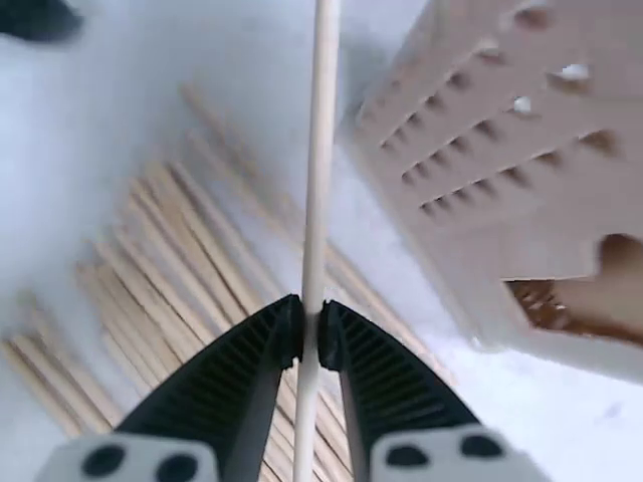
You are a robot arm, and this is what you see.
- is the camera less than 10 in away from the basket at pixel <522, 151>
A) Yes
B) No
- A
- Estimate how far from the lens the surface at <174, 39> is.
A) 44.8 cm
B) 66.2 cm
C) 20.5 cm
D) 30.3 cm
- C
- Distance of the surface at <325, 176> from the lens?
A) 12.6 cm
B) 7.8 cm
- A
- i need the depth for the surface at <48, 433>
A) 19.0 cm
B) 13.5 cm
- A
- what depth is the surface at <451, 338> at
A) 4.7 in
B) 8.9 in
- B
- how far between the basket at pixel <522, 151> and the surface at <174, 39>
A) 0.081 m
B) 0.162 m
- B
